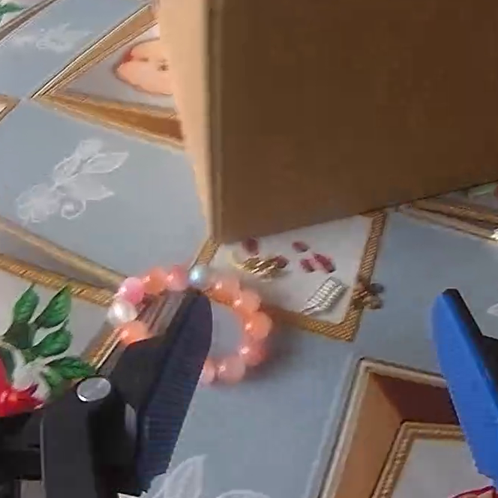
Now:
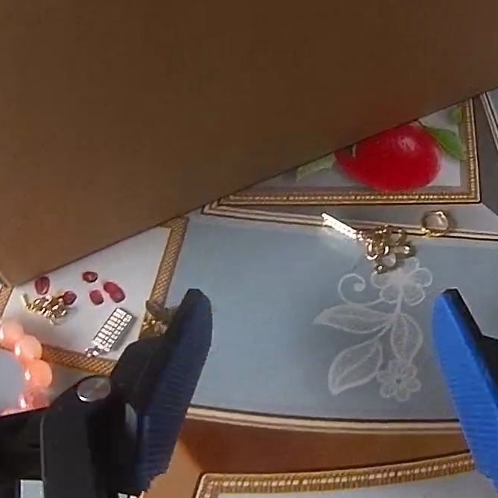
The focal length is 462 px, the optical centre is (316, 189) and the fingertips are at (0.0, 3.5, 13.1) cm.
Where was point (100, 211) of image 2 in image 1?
[316, 193]
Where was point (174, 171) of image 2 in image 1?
[377, 172]
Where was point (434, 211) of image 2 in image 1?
out of view
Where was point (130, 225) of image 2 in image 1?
[337, 209]
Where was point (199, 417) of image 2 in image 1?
[399, 375]
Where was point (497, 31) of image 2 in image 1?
out of view
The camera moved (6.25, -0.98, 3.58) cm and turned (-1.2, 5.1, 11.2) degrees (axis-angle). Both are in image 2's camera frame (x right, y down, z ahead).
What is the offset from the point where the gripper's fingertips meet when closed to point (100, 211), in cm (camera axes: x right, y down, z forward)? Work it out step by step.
In image 1: (316, 193)
Lens distortion: too large to triangulate
Estimated depth ≈ 14.3 cm
Right of the camera ≈ -7.2 cm
Down from the camera ≈ 0.7 cm
Offset = (right, down, depth) − fingertips = (-7.2, 0.7, 14.3) − (0.0, 3.5, 13.1) = (-7.2, -2.8, 1.2) cm
Between the fingers? no
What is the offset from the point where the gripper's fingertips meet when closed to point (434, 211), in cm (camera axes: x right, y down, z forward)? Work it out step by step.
In image 1: out of view, so can't triangulate
Estimated depth ≈ 18.1 cm
Right of the camera ≈ 4.8 cm
Down from the camera ≈ 0.9 cm
Offset = (right, down, depth) − fingertips = (4.8, 0.9, 18.1) − (0.0, 3.5, 13.1) = (4.8, -2.6, 5.0) cm
Between the fingers? no
